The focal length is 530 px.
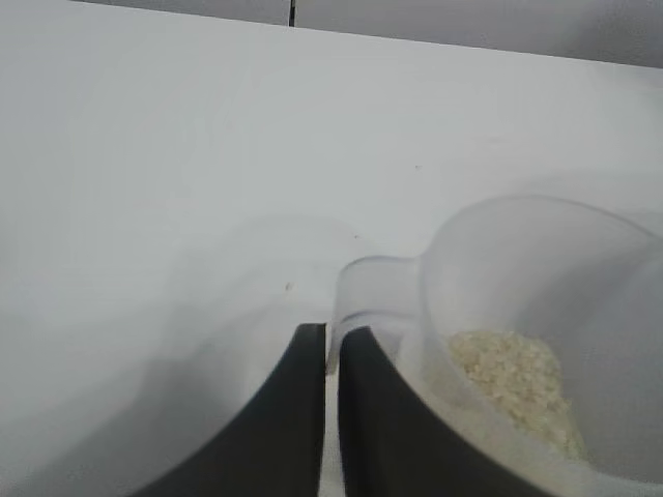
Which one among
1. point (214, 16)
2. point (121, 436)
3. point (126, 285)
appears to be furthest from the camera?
point (214, 16)

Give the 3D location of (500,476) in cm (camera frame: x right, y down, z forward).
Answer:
(1.9, 2.9, 6.5)

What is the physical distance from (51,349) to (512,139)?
0.790ft

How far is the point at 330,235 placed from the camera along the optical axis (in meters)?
0.233

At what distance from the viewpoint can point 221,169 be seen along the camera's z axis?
0.837 feet

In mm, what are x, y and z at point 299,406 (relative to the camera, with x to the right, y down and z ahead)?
(-6, 27, 84)

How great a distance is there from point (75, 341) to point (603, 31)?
0.427m

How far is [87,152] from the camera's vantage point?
254 millimetres

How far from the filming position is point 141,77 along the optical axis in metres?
0.301

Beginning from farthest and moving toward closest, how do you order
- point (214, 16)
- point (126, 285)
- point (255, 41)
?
point (214, 16), point (255, 41), point (126, 285)

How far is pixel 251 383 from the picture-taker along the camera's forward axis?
0.183m

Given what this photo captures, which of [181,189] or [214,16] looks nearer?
[181,189]

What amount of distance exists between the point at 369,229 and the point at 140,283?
3.83 inches

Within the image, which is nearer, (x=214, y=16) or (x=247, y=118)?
(x=247, y=118)

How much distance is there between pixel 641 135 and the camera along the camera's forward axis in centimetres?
30.9

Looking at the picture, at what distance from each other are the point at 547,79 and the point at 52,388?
0.319m

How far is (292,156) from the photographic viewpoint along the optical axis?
26.7 centimetres

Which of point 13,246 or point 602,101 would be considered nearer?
point 13,246

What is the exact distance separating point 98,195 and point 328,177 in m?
0.104

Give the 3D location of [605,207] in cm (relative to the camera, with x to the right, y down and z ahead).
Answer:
(12.9, -1.3, 26.1)

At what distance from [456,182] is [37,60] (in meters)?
0.240

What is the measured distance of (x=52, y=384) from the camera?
17.6 centimetres

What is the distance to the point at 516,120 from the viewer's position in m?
0.308
